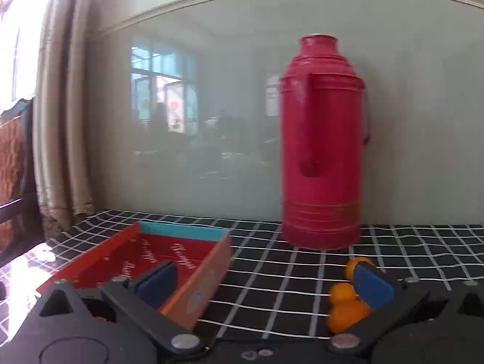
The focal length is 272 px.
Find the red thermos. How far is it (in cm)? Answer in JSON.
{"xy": [320, 156], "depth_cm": 40.7}
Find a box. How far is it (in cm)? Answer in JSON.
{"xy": [200, 272], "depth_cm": 28.2}
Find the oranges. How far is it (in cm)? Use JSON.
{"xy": [342, 307], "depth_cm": 24.9}
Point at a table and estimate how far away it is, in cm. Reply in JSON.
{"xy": [280, 280], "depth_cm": 36.0}
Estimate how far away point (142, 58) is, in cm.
59.2
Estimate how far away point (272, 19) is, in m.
0.503
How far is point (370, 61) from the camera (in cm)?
48.1
